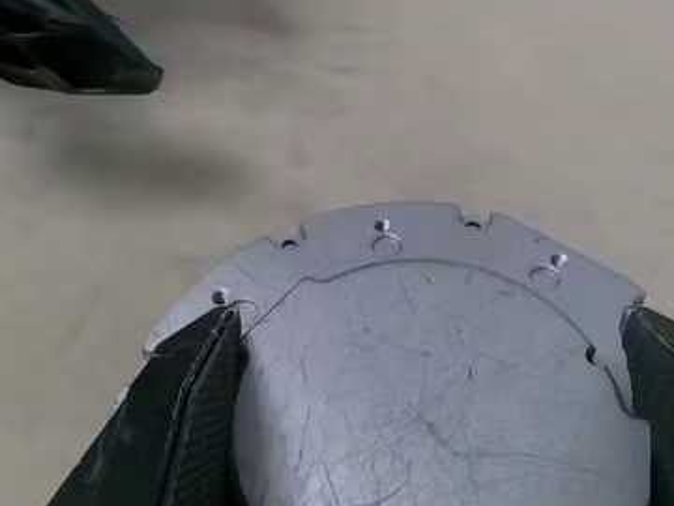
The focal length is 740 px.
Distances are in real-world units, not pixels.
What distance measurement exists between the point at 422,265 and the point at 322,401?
26 mm

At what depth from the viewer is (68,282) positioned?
0.533 feet

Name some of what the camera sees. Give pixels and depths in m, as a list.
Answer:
- round silver lid (437,450): 0.091 m

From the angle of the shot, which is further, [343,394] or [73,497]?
[343,394]

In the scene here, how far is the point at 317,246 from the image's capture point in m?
0.11

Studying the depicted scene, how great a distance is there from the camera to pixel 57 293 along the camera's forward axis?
0.16 metres

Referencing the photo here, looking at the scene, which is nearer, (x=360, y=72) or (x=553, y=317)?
(x=553, y=317)

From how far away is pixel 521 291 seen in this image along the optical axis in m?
0.11

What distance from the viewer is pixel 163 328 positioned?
10.7cm

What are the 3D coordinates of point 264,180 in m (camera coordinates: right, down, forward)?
(-0.018, -0.018, 0.185)

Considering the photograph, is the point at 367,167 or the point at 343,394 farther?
the point at 367,167

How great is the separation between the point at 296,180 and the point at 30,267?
0.07 metres

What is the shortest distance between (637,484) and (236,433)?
1.93 inches

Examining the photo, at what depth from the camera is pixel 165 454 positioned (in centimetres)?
7.4

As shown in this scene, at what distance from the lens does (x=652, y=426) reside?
91 mm

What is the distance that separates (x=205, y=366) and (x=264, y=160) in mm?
107

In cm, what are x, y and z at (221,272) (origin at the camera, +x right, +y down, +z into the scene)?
(-1.7, 0.3, 11.2)

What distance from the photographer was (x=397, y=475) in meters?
0.09
